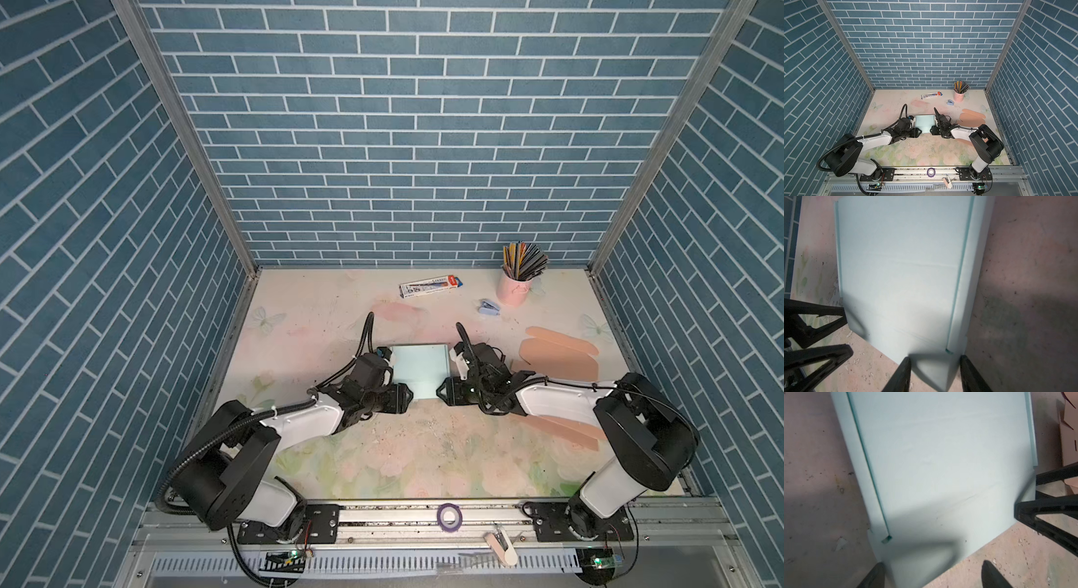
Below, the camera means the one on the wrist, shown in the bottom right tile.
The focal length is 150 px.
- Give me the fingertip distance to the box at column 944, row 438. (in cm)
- 7.7 cm
